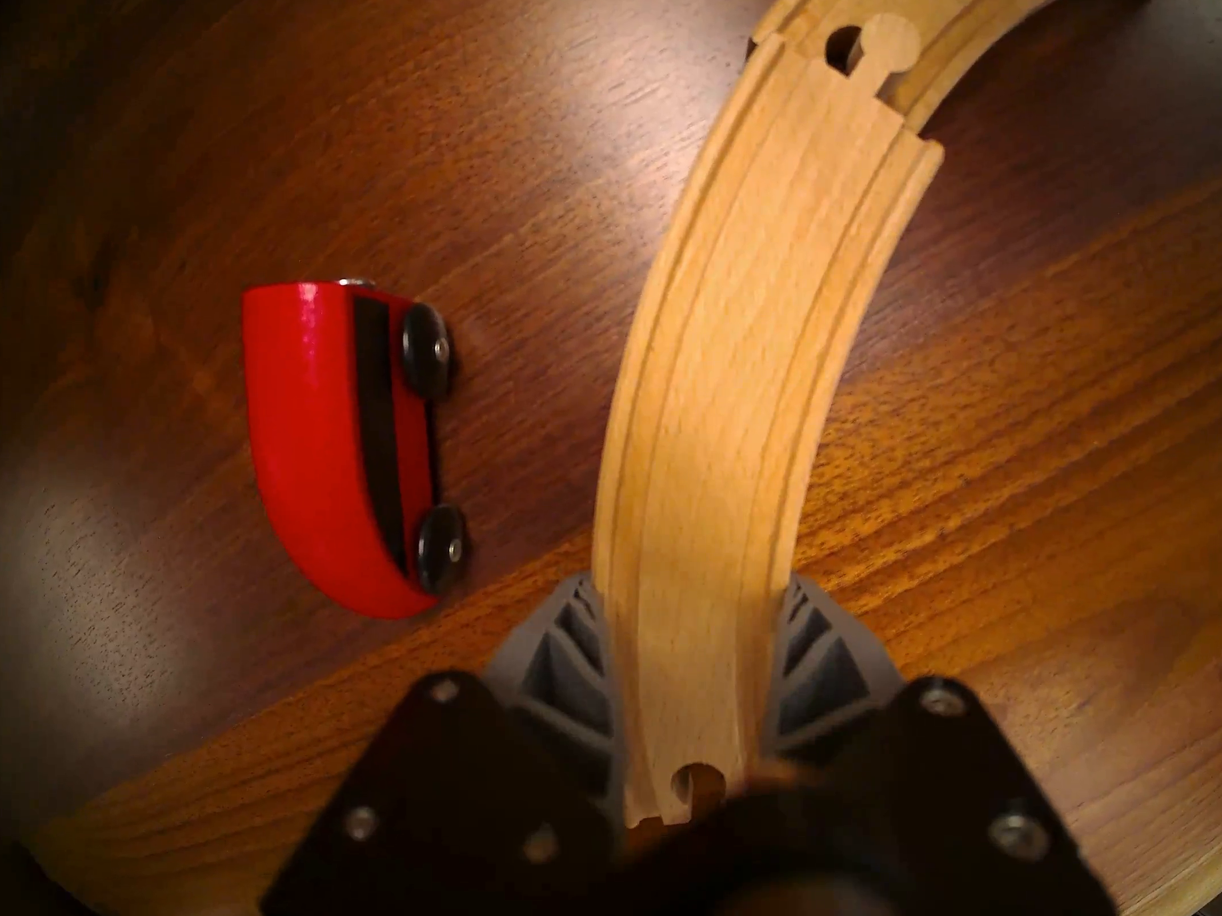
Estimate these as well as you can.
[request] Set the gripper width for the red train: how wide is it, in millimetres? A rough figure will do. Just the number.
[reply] 36
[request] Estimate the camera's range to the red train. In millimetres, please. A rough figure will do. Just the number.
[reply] 88
